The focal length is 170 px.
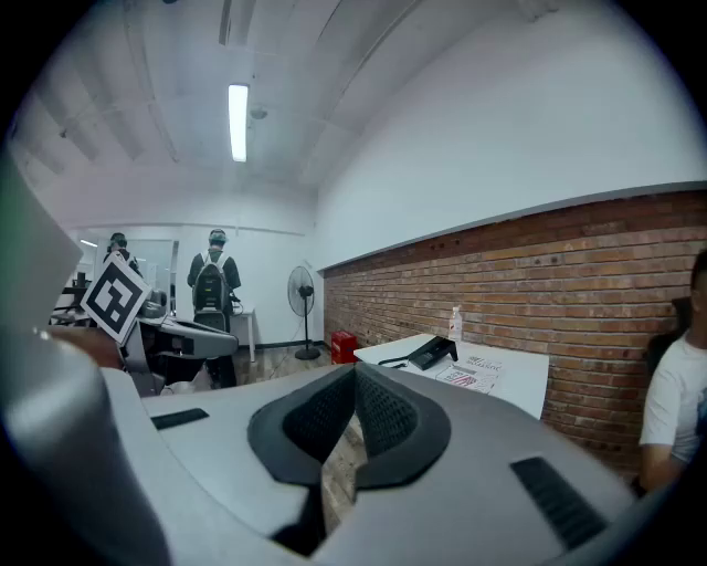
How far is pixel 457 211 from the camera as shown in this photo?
32.35 inches

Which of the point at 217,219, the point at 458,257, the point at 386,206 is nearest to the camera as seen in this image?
the point at 458,257

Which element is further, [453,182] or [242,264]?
[242,264]

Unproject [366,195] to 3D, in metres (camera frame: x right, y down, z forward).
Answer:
(0.120, -0.925, 1.653)

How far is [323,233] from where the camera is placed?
9.265ft

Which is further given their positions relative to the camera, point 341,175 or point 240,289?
point 240,289

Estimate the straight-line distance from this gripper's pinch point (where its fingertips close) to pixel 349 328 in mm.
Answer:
2185

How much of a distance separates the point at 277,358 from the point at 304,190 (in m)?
3.20

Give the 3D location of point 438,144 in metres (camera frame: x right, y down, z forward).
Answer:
(0.568, -0.944, 0.880)

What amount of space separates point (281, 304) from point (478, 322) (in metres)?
2.91

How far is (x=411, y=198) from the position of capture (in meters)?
1.12

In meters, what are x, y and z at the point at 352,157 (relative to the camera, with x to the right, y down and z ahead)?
(-0.026, -1.689, 1.957)

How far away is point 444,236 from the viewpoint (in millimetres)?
1047

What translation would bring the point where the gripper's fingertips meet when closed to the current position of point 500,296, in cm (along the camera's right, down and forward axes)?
(79.1, 2.6, 62.1)

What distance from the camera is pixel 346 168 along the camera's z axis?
6.939 feet

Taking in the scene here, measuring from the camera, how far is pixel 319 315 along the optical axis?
10.371ft

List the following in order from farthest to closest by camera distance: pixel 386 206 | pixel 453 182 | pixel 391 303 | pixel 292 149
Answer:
pixel 292 149 → pixel 391 303 → pixel 386 206 → pixel 453 182

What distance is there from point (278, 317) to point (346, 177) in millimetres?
2565

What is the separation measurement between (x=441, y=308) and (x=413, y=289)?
0.941 feet

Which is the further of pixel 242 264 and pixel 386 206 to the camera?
pixel 242 264

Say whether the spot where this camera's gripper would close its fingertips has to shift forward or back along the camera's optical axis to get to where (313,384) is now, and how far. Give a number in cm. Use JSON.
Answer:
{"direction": "back", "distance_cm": 2.5}

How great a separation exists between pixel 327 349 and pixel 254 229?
2539 millimetres

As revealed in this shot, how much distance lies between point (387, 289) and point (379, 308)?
0.761 ft

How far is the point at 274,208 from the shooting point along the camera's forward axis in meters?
2.85

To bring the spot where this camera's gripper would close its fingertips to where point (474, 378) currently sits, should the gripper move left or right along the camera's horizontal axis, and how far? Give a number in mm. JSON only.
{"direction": "right", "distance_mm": 401}

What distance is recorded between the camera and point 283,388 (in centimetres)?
7.5

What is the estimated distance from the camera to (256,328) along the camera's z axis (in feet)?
8.69
